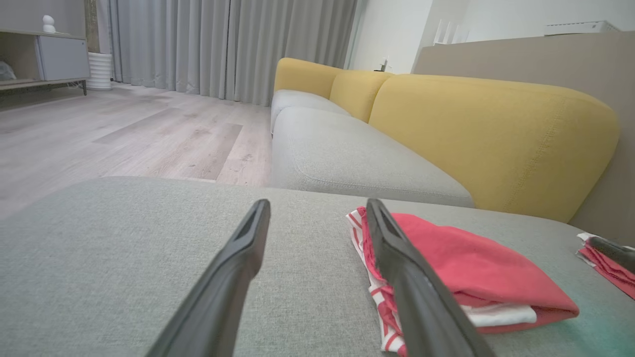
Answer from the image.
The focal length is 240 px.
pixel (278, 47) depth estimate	316 centimetres
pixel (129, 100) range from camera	222 centimetres
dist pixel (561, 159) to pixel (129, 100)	299 centimetres
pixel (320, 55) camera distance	329 centimetres
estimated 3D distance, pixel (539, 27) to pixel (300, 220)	162 centimetres
